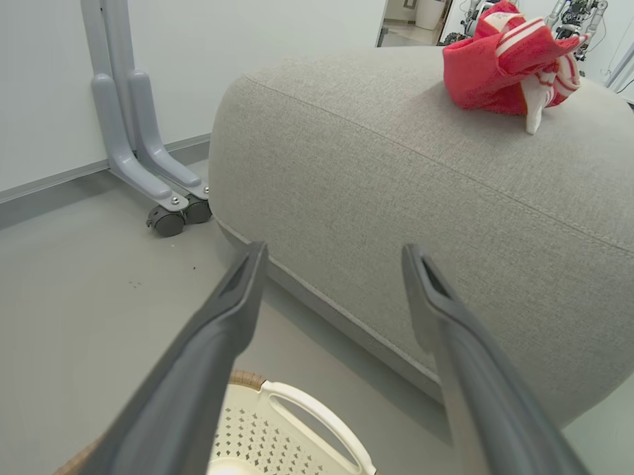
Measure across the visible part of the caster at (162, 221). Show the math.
Physical size ≈ 6.1 cm
Edge pixels: (148, 217), (182, 227)
Apparent size = √((182 − 148)² + (227 − 217)²) = 35 px
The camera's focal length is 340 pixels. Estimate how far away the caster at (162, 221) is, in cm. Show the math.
Depth = focal length × physical size / apparent size = 340 × 6.1 / 35 = 59.3 cm
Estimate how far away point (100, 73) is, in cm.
56.5
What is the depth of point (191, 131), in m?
0.779
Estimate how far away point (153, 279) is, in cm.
54.3
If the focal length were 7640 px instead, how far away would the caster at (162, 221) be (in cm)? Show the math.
Depth = focal length × physical size / apparent size = 7640 × 6.1 / 35 = 1331.5 cm
